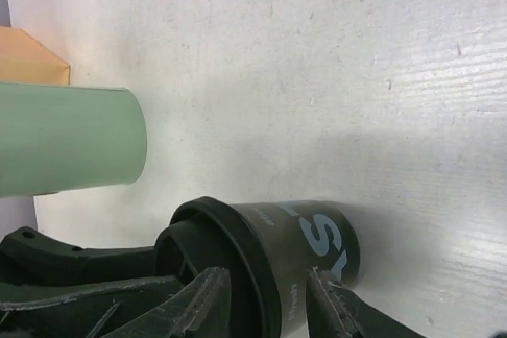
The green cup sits 11.5 inches from the gripper's fingertips.
